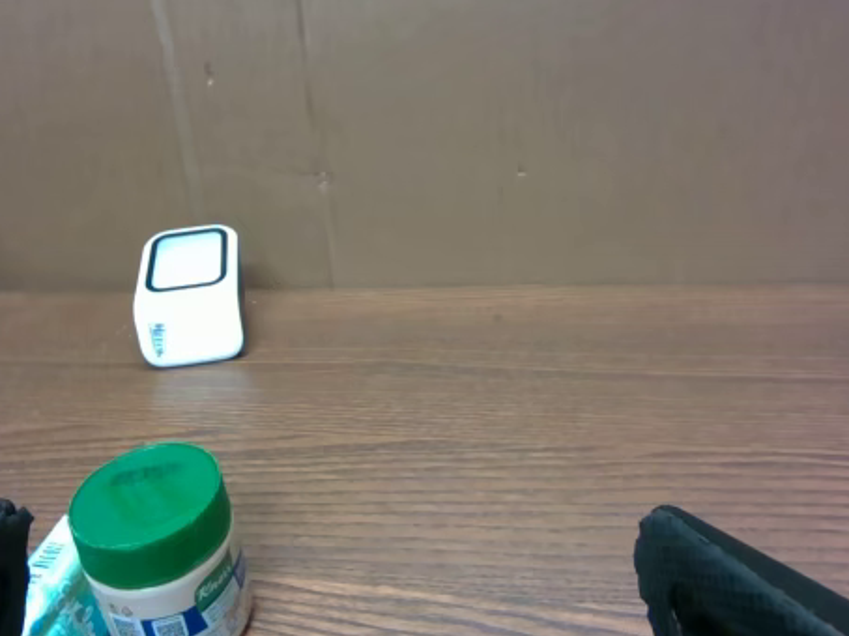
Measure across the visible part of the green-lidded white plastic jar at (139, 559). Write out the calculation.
True size ≈ 6.1 cm
Endpoints: (86, 574), (235, 535)
Size in the image = √((235 - 86)² + (574 - 535)²) = 154 px
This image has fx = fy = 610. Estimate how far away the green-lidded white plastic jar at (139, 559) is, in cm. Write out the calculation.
Depth = focal length · true size / size in the image = 610 · 6.1 / 154 = 24.2 cm
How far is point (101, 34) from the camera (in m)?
0.595
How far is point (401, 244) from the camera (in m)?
0.623
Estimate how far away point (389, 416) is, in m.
0.437
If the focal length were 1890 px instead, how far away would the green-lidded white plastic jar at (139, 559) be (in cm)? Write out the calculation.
Depth = focal length · true size / size in the image = 1890 · 6.1 / 154 = 74.9 cm
